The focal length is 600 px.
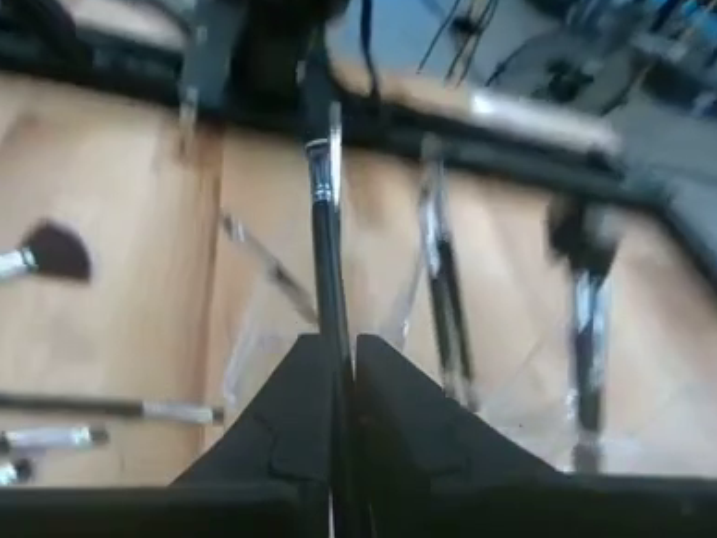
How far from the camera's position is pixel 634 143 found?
3.158m

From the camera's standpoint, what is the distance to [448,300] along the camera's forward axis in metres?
0.263

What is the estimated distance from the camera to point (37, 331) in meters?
0.258

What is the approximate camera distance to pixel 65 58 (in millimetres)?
393

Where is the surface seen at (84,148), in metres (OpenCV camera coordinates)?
(-0.175, -0.077, 0.363)

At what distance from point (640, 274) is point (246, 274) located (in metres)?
0.317

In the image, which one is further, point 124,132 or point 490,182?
point 490,182

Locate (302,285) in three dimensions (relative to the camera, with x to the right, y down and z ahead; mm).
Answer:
(-33, 10, 345)

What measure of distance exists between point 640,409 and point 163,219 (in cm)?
29.9

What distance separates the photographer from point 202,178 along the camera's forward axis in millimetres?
384

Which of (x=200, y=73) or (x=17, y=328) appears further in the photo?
(x=200, y=73)

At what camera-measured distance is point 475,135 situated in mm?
541

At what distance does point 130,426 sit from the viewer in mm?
243

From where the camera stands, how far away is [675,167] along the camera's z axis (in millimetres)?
3083

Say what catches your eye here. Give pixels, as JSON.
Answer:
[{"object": "brush", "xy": [324, 202]}]

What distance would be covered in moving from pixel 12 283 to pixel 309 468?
264 mm

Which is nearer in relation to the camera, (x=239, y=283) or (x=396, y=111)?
(x=239, y=283)

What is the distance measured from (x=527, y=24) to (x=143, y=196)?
3596mm
